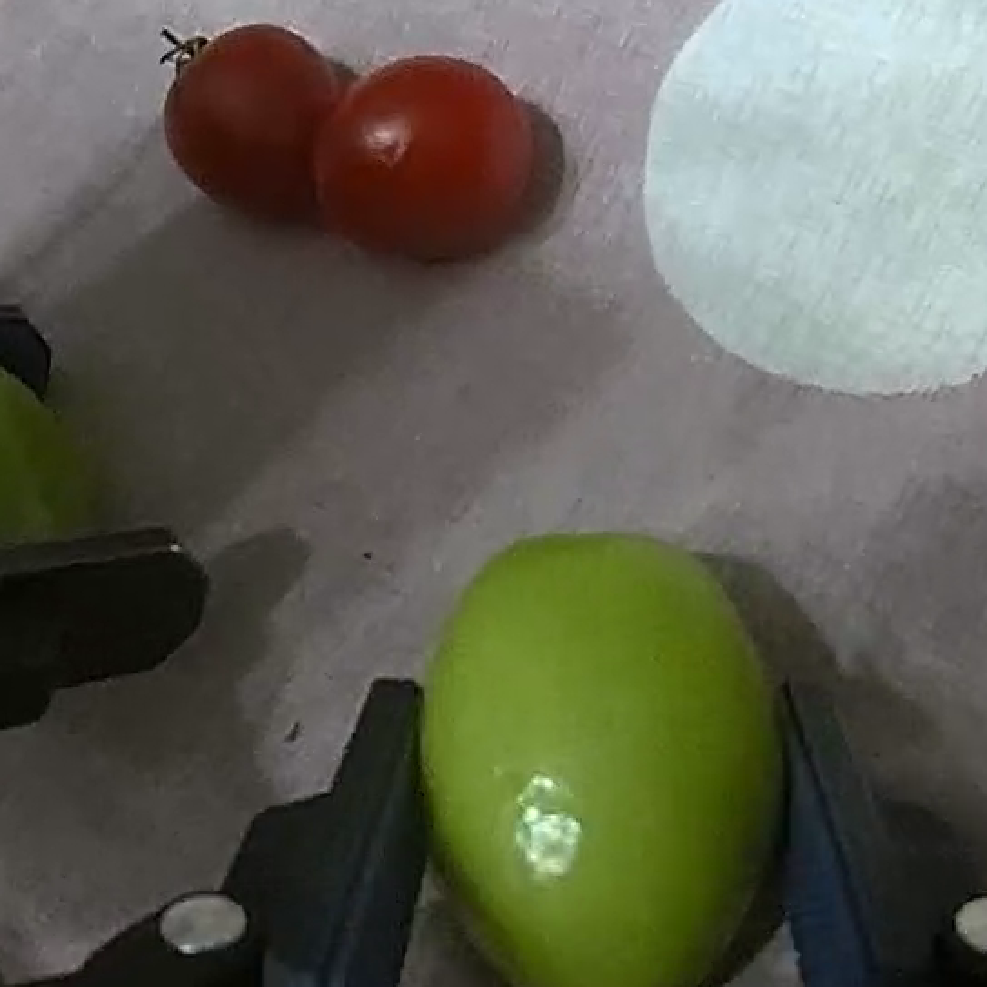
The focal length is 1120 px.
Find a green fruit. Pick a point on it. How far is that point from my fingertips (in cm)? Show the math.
Where the fingertips would meet: pixel (620, 743), depth ≈ 12.9 cm
Green fruit: pixel (598, 704), depth ≈ 9.9 cm
Ahead = object depth − fingertip depth = 9.9 − 12.9 = -3.0 cm
Right of the fingertips ≈ -0.2 cm
Down from the fingertips ≈ -1.2 cm
Straight-line distance = √(ahead² + right² + down²) = √((-3.0)² + (-0.2)² + (-1.2)²) = 3.2 cm
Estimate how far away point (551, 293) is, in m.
0.159
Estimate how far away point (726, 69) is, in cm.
15.5
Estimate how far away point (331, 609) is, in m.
0.138
